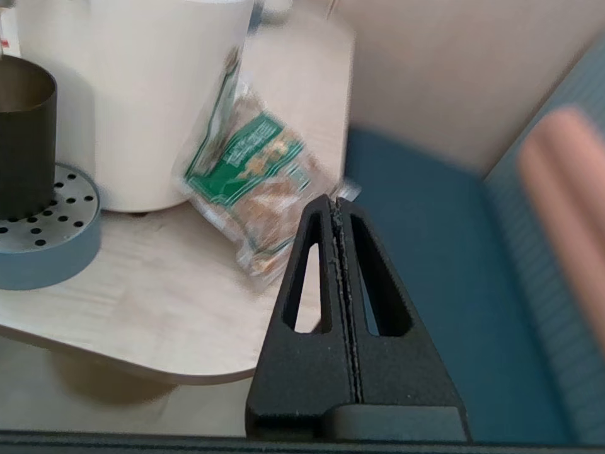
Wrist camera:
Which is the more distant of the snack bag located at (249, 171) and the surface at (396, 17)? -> The surface at (396, 17)
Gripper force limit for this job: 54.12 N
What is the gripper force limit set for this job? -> 54.12 N
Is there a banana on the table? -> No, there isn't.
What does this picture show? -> A black gripper points toward a light wooden table holding a clear packet with a green label, a white container and a dark cup-like container, next to a blue surface.
